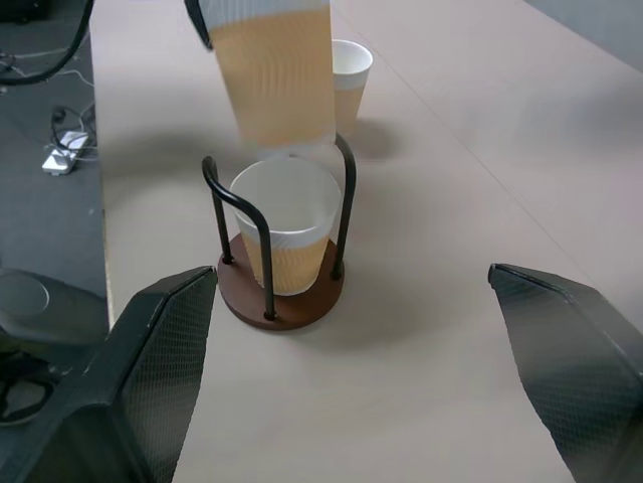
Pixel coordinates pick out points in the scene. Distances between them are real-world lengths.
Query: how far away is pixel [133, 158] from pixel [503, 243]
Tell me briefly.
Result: Approximately 0.372 m.
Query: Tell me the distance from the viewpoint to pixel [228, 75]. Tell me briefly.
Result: Roughly 0.190 m.
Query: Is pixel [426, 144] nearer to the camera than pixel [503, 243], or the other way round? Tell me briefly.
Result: Pixel [503, 243], by the look of it.
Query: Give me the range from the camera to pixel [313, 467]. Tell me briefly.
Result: Roughly 0.240 m.
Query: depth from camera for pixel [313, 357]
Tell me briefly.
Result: Roughly 0.285 m.
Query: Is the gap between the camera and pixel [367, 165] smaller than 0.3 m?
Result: nope
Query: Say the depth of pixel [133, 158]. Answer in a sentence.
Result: That's 0.402 m.
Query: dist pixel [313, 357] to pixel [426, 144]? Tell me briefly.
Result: roughly 0.284 m
